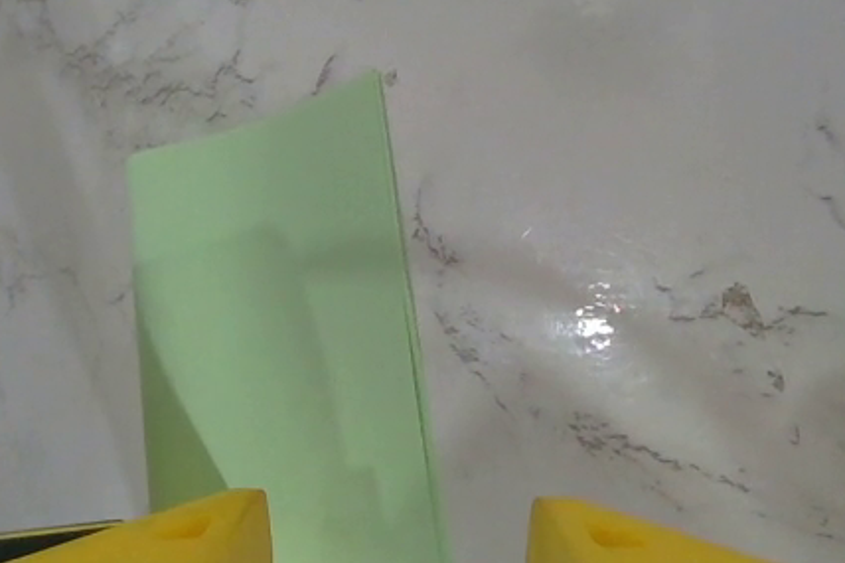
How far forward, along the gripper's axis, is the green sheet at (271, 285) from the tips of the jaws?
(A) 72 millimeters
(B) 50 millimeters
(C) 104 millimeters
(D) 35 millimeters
(C)

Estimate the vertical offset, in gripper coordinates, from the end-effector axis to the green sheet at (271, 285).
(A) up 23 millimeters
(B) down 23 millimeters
(B)

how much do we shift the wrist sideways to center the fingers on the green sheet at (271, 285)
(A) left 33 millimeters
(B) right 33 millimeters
(A)

